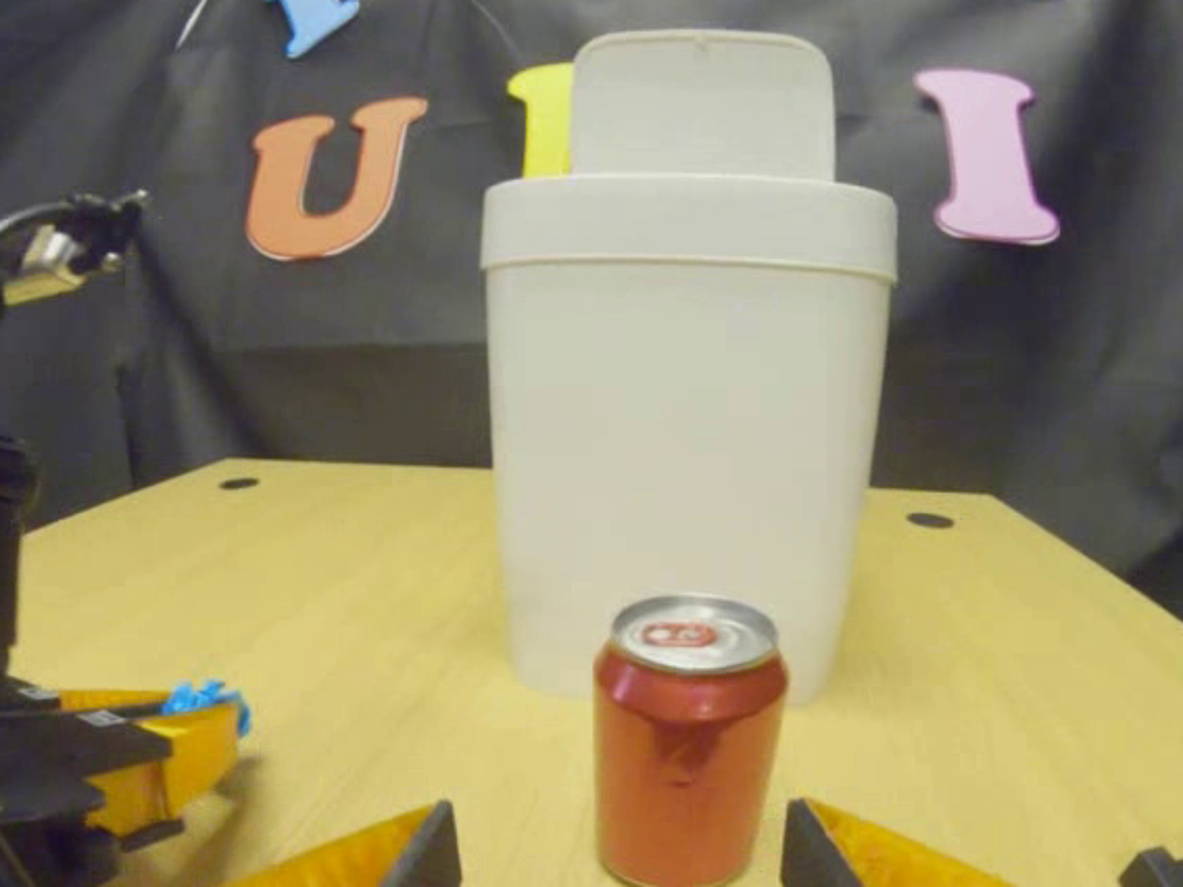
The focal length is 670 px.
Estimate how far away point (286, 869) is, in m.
0.104
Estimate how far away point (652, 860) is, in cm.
21.2
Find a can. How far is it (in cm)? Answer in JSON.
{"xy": [685, 741], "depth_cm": 19.4}
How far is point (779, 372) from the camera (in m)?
0.290
